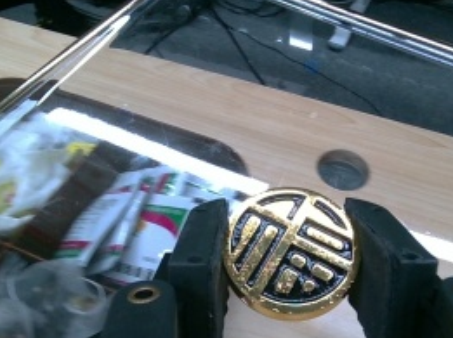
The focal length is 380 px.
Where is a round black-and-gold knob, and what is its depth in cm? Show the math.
Position in the image: (290, 247)
Endpoints: (291, 188), (291, 318)
Apparent size = 318 - 188 = 130 px
Physical size ≈ 3.0 cm
Distance from the camera = focal length · physical size / apparent size = 380 · 3.0 / 130 = 8.8 cm
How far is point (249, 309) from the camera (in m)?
0.27
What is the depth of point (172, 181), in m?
0.28
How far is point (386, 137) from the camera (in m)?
0.38
